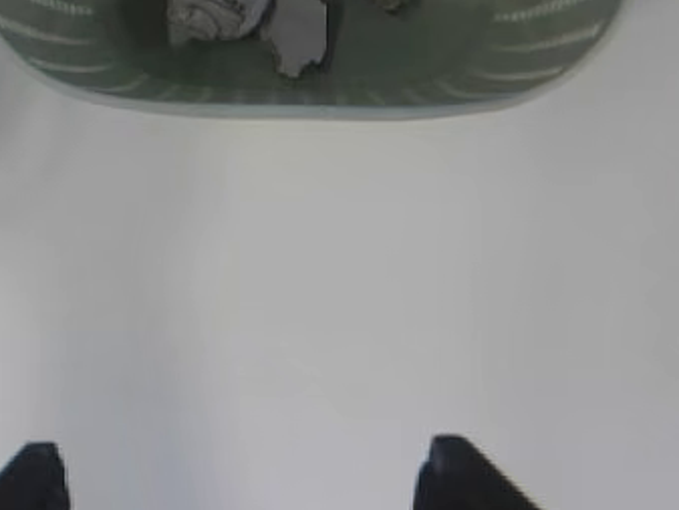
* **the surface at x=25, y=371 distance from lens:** 30.7 cm.
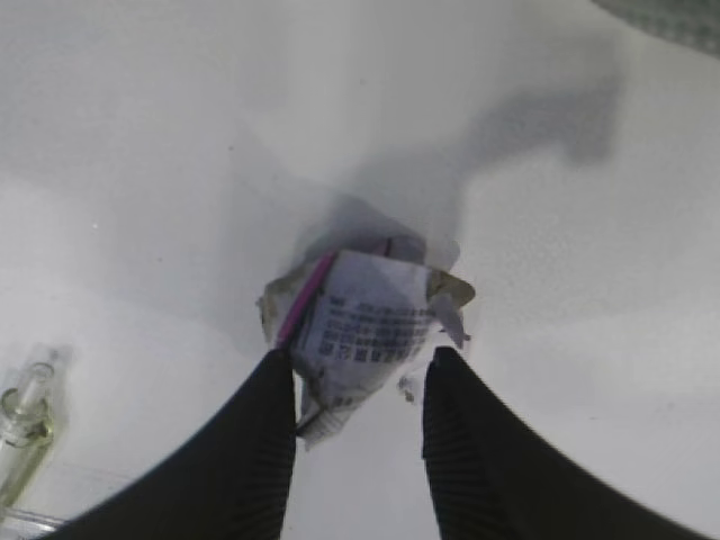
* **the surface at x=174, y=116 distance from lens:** 12.0 cm.
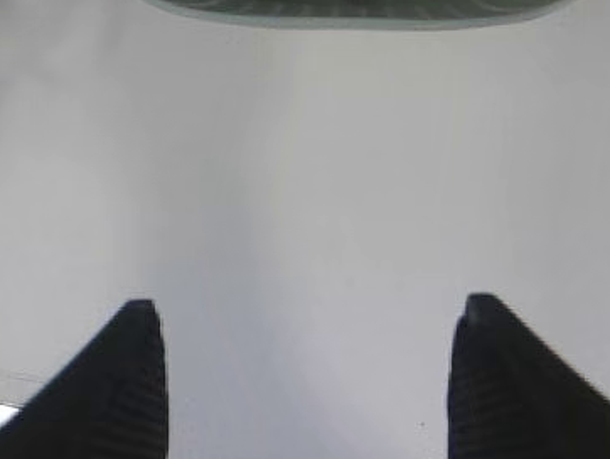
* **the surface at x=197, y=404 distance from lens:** 32.6 cm.
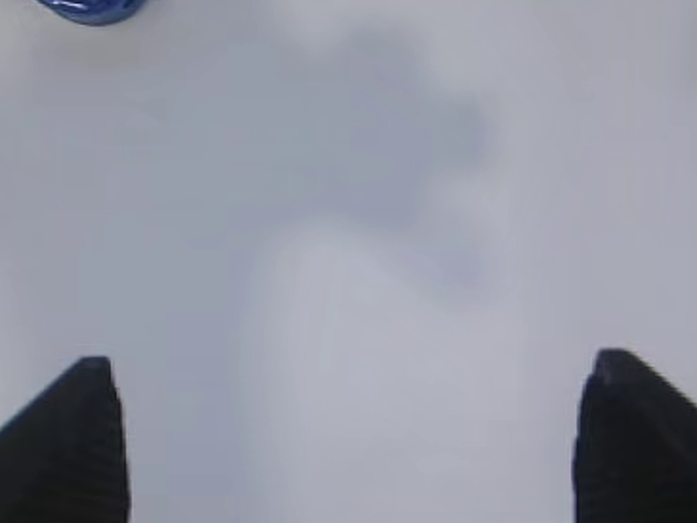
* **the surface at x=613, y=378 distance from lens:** 10.8 cm.
